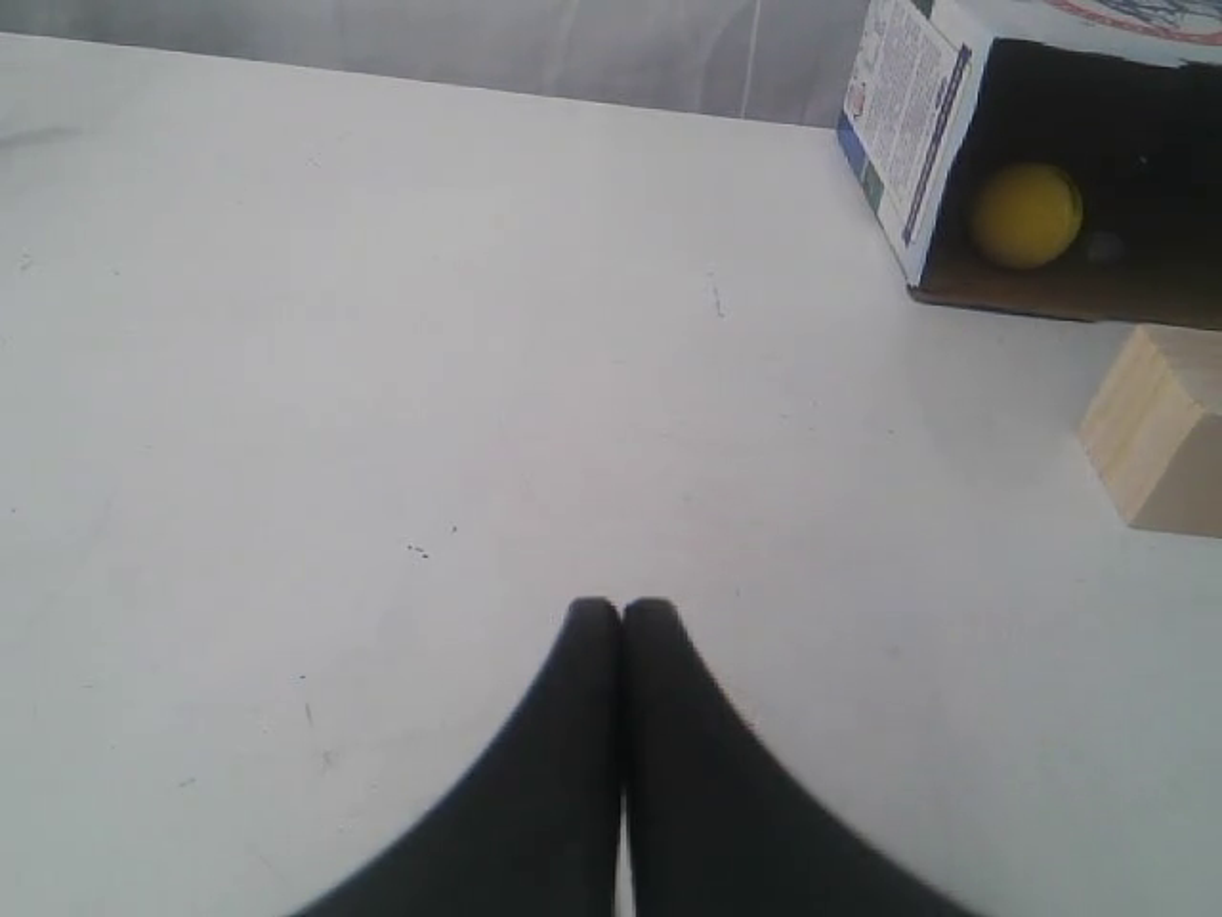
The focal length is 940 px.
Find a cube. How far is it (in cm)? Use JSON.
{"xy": [1158, 425], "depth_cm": 36.5}
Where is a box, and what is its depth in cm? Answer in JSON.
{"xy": [913, 115], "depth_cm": 50.1}
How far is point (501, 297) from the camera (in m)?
0.456
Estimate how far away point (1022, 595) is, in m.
0.338
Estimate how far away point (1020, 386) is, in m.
0.448
